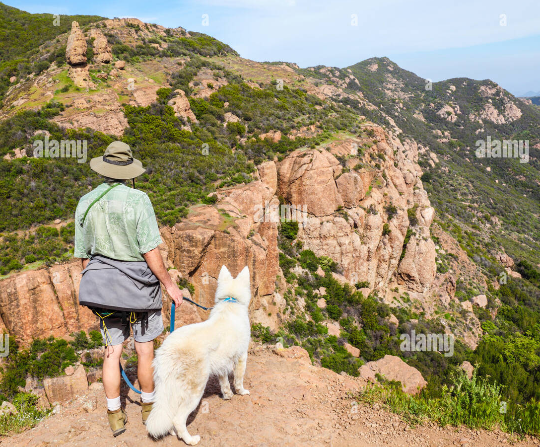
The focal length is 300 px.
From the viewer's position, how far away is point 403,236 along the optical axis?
90.5ft

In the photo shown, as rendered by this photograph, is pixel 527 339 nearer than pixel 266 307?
No

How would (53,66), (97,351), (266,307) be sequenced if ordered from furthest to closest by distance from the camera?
1. (53,66)
2. (266,307)
3. (97,351)

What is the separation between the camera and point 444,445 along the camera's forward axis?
385 cm

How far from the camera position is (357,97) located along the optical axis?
71.3 m

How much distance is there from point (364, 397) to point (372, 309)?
1921cm

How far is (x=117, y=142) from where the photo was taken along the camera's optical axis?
3.85 meters

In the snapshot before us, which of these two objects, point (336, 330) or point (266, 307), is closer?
point (266, 307)

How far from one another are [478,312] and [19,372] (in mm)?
37185

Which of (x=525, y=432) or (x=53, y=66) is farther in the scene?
(x=53, y=66)

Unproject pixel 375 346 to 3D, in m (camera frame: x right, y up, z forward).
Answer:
(7.60, -8.88, 21.15)

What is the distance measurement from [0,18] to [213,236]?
51.5 meters

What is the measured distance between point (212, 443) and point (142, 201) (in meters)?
3.26

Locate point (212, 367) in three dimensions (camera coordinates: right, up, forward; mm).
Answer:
(-787, -1981, 4101)

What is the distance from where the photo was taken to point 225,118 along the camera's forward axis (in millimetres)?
25492

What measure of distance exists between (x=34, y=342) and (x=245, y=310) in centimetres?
855

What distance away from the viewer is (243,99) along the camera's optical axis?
28249mm

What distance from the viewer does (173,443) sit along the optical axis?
150 inches

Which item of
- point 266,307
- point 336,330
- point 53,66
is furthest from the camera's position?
point 53,66

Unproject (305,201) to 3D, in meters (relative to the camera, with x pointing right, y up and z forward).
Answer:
(2.75, 1.60, 22.92)

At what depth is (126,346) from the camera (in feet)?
30.7

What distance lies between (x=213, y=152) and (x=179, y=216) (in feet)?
29.5

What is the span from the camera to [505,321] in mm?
32852
